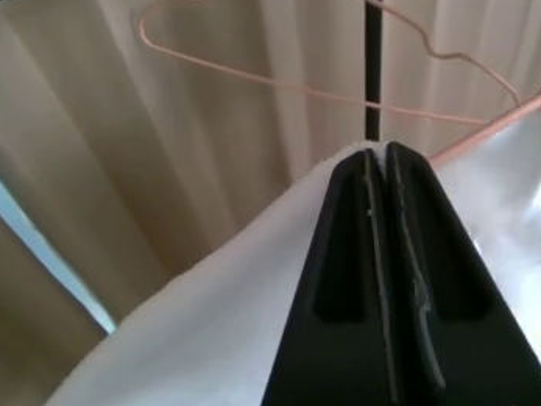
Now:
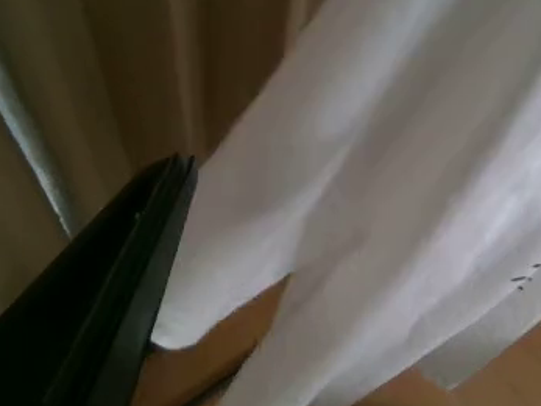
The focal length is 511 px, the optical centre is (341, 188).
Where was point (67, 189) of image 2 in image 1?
[118, 317]
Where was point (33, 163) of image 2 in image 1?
[84, 301]
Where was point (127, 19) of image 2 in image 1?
[138, 170]
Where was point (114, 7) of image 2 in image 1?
[125, 163]
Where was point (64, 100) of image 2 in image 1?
[98, 247]
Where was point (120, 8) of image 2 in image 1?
[130, 163]
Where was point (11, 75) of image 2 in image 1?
[50, 237]
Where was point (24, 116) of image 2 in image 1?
[67, 266]
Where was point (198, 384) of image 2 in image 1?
out of view
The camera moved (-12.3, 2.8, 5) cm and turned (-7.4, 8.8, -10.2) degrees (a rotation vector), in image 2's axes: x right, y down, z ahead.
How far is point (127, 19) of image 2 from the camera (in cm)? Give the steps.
Same point in image 1: (138, 170)
Lens distortion: small
Corrected for the turn = (138, 170) rotated by (7.4, -8.8, 10.2) degrees = (49, 53)
Parallax in x = 49 - 127 = -78 px
Pixels from centre = 49 - 341 = -292 px
Depth = (focal length * move right - pixels from centre * move ahead) / parallax = (511 * (-12.3) - (-292) * 5) / (-78) = (-6285.3 - (-1460)) / (-78) = -4825.3 / (-78) = 61.9 cm
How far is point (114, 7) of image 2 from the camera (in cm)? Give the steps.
Same point in image 1: (125, 163)
Lens distortion: small
Corrected for the turn = (125, 163) rotated by (7.4, -8.8, 10.2) degrees = (35, 42)
Parallax in x = 35 - 114 = -79 px
Pixels from centre = 35 - 341 = -306 px
Depth = (focal length * move right - pixels from centre * move ahead) / parallax = (511 * (-12.3) - (-306) * 5) / (-79) = (-6285.3 - (-1530)) / (-79) = -4755.3 / (-79) = 60.2 cm
